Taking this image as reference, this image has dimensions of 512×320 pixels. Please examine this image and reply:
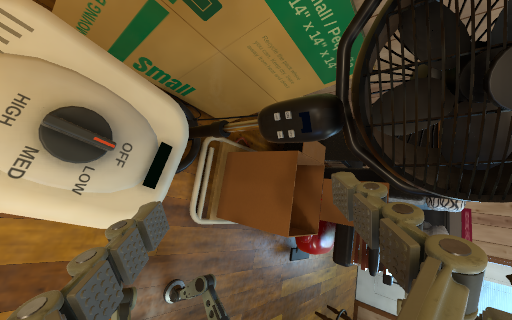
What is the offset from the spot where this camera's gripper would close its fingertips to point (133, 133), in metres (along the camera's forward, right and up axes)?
(0.062, -0.115, 0.055)

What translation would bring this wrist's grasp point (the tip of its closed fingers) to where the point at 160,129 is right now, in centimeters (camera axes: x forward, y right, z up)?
(8.8, -10.0, 6.3)

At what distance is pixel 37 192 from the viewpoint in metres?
0.162

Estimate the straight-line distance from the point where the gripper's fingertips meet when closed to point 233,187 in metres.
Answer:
0.904

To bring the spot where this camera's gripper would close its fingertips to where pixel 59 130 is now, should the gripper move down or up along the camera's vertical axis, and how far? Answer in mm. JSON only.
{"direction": "up", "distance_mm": 50}

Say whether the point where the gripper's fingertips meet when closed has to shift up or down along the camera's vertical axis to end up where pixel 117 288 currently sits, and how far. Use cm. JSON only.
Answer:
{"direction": "down", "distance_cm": 3.0}

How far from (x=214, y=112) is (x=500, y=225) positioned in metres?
2.644

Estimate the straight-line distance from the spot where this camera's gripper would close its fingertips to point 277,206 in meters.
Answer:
0.734

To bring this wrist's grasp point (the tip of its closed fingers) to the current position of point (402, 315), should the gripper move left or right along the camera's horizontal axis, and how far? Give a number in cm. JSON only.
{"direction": "right", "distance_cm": 4.2}

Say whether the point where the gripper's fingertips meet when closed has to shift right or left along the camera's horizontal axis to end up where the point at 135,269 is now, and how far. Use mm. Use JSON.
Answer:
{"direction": "left", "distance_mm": 57}

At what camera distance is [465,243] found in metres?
0.069

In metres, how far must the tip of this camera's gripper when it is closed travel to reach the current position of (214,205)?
0.957

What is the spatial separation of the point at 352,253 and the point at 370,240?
1.341 metres

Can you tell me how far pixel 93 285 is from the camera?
8.5 centimetres

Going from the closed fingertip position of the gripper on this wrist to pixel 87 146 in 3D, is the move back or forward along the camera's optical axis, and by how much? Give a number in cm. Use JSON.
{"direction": "forward", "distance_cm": 2.5}

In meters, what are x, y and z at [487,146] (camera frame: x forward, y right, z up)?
(0.321, 0.351, 0.020)

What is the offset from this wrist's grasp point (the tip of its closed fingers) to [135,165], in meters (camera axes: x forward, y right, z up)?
(0.065, -0.115, 0.023)

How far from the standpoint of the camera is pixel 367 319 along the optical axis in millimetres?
2931

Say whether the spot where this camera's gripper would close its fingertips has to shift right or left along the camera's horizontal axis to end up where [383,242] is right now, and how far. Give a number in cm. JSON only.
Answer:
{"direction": "right", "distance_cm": 6.0}
